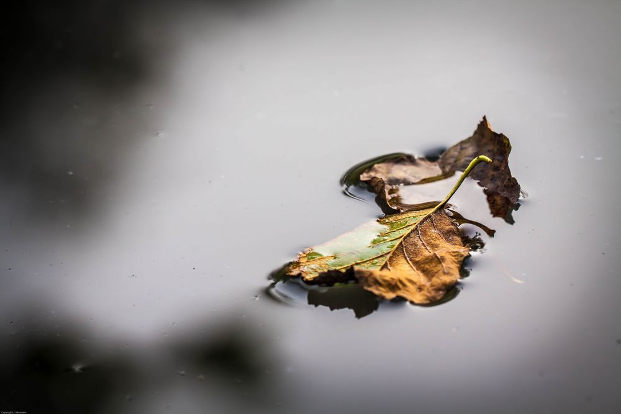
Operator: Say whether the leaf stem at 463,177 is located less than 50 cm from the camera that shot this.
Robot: yes
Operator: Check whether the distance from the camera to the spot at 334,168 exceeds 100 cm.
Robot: no
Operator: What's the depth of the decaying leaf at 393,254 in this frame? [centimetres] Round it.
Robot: 36 cm
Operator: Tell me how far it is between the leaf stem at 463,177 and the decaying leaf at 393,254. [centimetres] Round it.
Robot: 5 cm
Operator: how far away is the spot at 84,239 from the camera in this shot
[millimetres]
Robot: 393 mm
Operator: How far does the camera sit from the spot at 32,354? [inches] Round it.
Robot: 14 in
